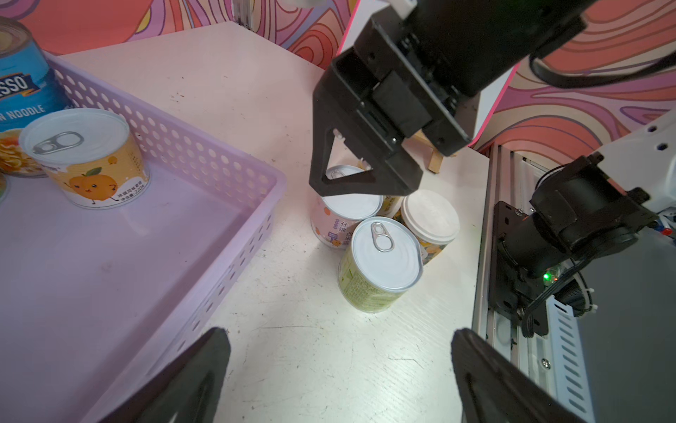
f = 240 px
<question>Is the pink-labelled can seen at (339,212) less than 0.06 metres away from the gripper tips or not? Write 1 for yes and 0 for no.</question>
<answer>0</answer>
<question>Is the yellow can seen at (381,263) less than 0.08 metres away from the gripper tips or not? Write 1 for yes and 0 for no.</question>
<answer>0</answer>
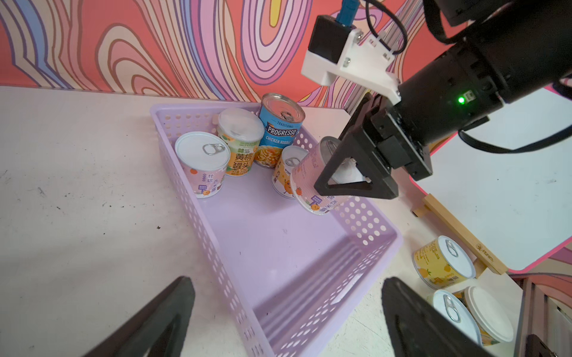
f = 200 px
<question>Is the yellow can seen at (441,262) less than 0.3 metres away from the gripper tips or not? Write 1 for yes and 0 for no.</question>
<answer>0</answer>
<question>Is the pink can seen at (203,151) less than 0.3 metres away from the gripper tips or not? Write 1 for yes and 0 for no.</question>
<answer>1</answer>
